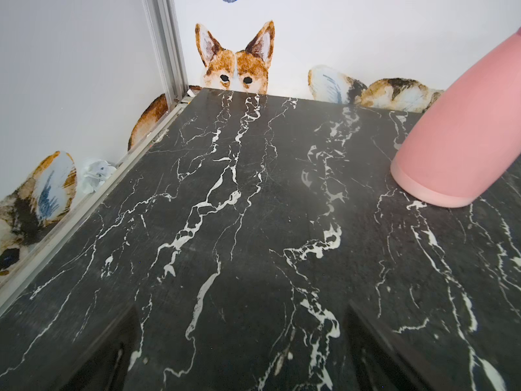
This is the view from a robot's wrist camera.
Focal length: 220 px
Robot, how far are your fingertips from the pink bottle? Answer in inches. 9.0 inches away.
